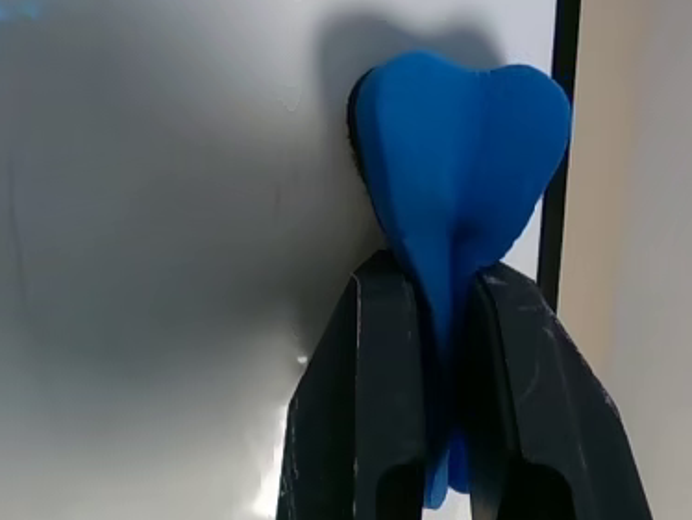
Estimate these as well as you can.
<question>What is the depth value of the spot at pixel [459, 309] (centimeters)?</question>
<answer>11.4 cm</answer>
<question>Along the viewing direction, how far away is the blue eraser near [459, 154] (centimeters)?</question>
<answer>11.9 cm</answer>
<question>Give the depth of the spot at pixel [476, 247] relative to the camera. Answer in centimeters.</question>
<answer>11.7 cm</answer>
<question>Judging by depth only, is the spot at pixel [483, 219] nearer to the viewer than the spot at pixel [509, 345]?</question>
<answer>no</answer>
<question>What is the distance between the camera and the spot at pixel [404, 200] (centimeters)?</question>
<answer>11.4 cm</answer>
<question>Say the depth of the spot at pixel [476, 161]. Answer in centimeters.</question>
<answer>11.9 cm</answer>
<question>From the camera, how far is the spot at pixel [450, 256] (centimeters)?</question>
<answer>11.5 cm</answer>
<question>How far apart, point to point, are the blue eraser near [459, 154] and the spot at pixel [404, 200] (centimeters)?</question>
<answer>1.3 cm</answer>
